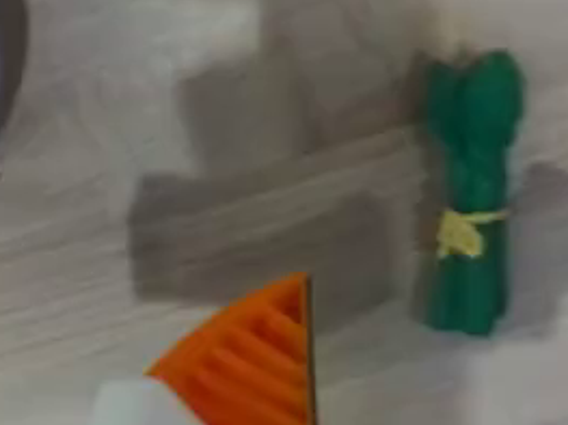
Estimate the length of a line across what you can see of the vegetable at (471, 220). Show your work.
Real size ≈ 9.8 cm
Opposite edges: (470, 335), (473, 55)
Size in the image = √((473 - 470)² + (335 - 55)²) = 280 px
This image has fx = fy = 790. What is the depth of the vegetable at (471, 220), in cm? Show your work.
Depth = focal length × real size / size in the image = 790 × 9.8 / 280 = 27.7 cm
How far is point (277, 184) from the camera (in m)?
0.291
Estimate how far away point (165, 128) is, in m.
0.282
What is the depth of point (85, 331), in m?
0.297
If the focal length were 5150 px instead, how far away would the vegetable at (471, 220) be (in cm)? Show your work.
Depth = focal length × real size / size in the image = 5150 × 9.8 / 280 = 180.3 cm
